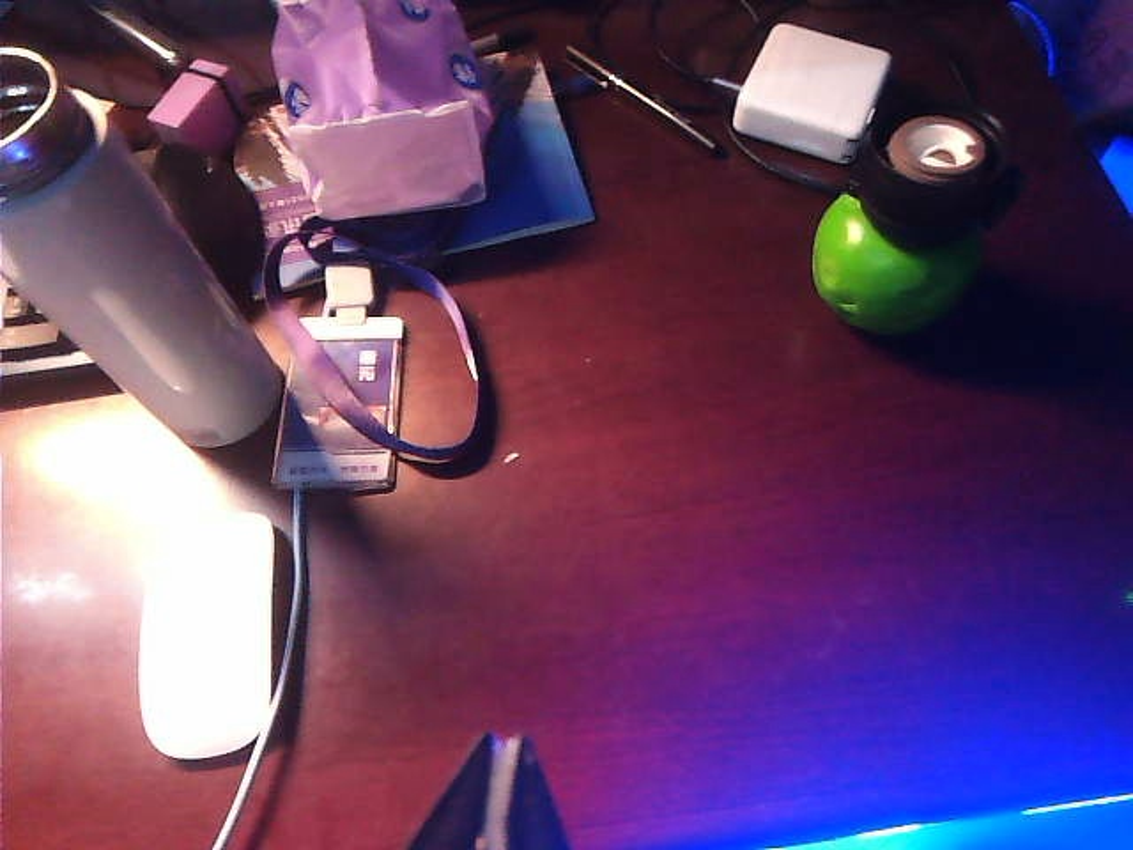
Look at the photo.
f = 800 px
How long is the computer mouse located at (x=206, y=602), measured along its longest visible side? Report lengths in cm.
10.9 cm.

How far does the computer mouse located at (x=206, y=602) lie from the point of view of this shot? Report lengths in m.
0.375 m.

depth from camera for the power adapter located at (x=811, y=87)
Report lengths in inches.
19.5 in.

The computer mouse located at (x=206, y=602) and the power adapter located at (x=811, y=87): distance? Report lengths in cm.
44.5 cm.

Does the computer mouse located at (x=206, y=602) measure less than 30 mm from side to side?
Nope.

